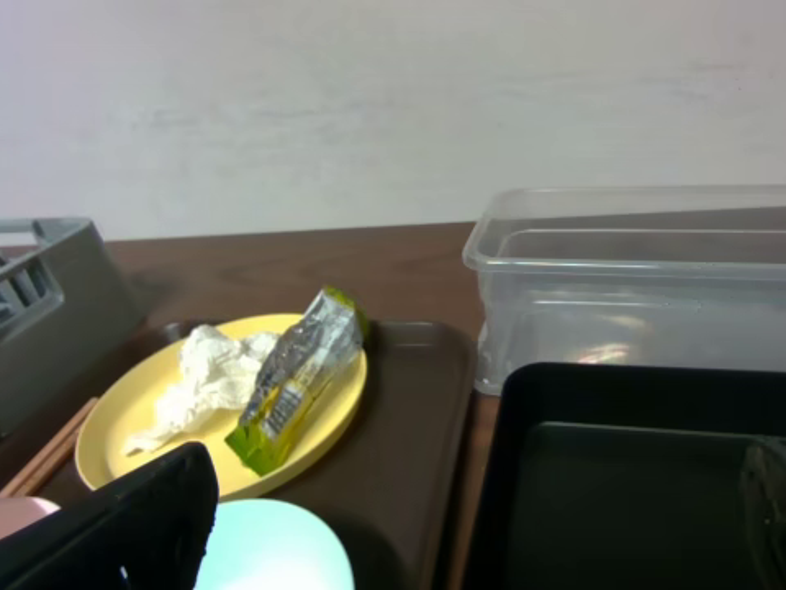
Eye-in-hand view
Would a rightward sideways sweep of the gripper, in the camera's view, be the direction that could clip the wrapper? no
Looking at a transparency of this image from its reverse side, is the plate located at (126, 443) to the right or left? right
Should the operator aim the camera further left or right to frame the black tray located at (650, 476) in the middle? right
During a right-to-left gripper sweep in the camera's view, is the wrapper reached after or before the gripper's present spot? after
